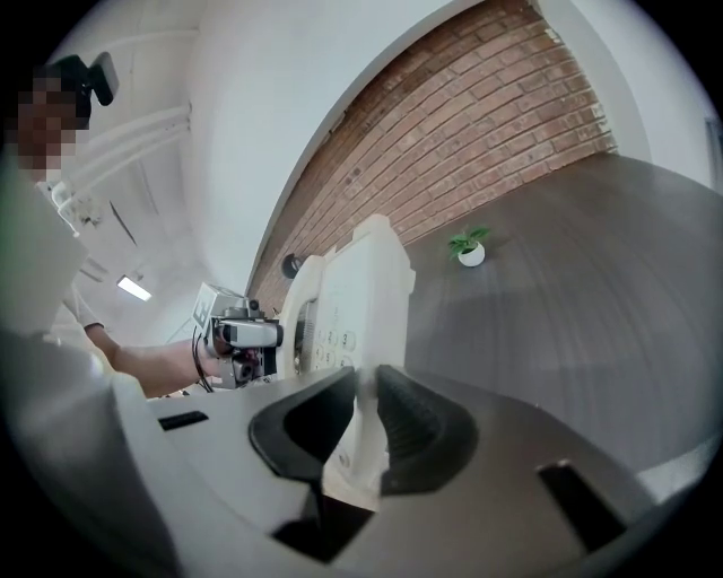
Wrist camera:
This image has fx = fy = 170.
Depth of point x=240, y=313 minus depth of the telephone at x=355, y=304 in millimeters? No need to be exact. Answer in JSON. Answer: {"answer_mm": 94}
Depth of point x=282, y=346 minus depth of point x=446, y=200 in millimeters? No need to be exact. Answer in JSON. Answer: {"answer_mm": -477}
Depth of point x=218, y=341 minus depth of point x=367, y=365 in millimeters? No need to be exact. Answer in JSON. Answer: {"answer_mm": 73}
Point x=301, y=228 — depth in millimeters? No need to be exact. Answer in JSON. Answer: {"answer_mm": 1176}
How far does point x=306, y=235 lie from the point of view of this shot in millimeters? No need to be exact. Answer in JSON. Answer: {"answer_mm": 1198}
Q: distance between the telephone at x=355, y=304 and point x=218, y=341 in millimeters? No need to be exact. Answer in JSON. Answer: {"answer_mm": 209}
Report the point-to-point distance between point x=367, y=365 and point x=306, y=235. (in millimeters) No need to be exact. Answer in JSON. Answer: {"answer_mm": 1248}
